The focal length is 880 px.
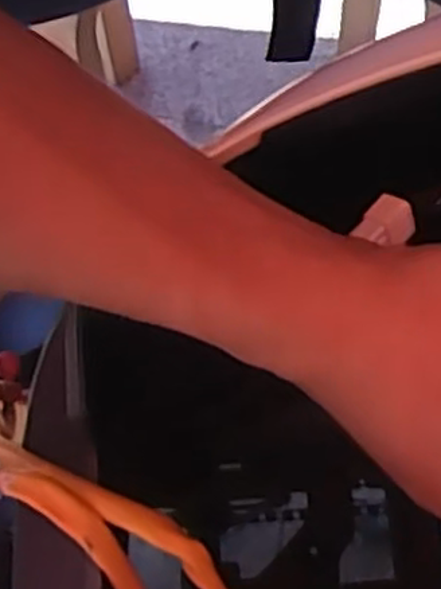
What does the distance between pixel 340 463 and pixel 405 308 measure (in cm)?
36.2

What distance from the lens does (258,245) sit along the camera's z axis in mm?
228

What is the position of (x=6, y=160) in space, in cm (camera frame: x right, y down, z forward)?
(-4.7, -2.9, 20.3)

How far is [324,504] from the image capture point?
56.6cm

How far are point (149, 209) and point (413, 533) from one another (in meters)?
0.42

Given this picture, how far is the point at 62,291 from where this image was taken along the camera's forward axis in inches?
8.67

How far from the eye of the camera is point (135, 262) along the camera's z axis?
0.22m

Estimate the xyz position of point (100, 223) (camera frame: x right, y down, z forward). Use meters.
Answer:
(-0.028, -0.016, 0.213)

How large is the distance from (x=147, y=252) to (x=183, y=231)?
0.035 feet

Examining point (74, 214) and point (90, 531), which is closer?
point (74, 214)

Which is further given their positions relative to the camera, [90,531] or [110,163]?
[90,531]

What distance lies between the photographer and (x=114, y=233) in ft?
0.70

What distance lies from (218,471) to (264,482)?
0.105ft

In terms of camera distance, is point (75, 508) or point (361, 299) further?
point (75, 508)

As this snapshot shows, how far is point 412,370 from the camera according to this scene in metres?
0.23

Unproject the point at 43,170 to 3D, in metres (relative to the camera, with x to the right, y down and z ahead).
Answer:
(-0.040, -0.028, 0.207)

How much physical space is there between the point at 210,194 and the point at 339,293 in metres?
0.04

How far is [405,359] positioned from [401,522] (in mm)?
375

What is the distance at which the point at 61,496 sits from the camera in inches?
11.04

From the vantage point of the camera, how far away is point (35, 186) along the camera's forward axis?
0.21 m

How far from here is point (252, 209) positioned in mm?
231
